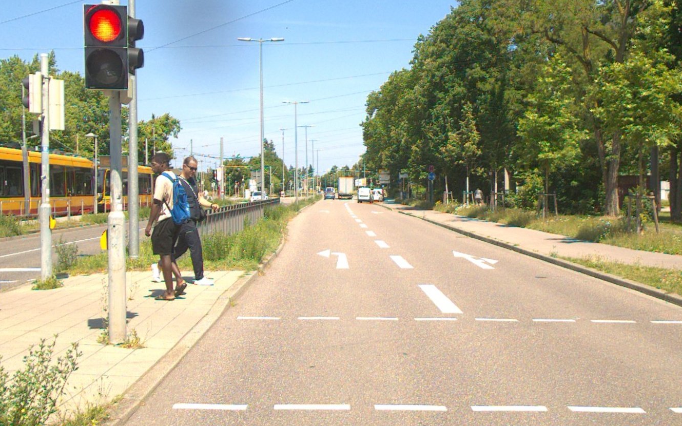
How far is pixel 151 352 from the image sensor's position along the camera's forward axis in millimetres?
7461

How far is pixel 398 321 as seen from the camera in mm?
9633

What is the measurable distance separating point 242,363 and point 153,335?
141 cm

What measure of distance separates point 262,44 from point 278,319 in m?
33.4

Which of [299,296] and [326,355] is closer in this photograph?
[326,355]

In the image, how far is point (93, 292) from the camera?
451 inches

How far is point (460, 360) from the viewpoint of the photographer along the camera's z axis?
24.6 ft

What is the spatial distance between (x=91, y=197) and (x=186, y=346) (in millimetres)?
43388

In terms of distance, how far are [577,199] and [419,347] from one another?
3718 centimetres

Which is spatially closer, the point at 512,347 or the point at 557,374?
the point at 557,374

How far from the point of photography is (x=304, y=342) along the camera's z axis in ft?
27.2

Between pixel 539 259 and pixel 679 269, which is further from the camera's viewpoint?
pixel 539 259

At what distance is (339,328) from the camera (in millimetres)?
9137

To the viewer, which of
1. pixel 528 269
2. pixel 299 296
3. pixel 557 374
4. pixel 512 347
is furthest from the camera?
pixel 528 269

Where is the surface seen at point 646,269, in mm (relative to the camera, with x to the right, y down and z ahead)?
(5476, 973, 14831)

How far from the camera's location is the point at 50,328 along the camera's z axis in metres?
8.56

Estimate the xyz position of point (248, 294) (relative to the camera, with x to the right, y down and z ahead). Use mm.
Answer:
(-1328, 1120, 11978)

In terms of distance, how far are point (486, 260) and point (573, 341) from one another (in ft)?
32.2

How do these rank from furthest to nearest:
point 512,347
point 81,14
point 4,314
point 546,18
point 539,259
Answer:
point 546,18 > point 539,259 > point 4,314 > point 512,347 > point 81,14

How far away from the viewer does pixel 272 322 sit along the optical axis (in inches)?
372

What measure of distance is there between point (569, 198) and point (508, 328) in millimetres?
35050

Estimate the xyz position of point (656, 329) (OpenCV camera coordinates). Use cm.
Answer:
(348, 123, 914)

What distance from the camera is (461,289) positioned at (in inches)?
496
